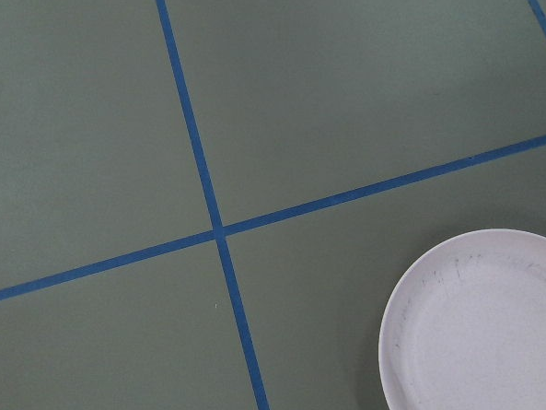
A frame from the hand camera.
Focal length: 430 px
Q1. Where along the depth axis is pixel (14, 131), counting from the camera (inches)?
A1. roughly 18.0 inches

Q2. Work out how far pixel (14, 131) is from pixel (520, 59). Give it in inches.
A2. roughly 21.5 inches

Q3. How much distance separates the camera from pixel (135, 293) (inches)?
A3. roughly 16.3 inches

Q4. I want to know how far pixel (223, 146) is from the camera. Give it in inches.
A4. roughly 17.6 inches

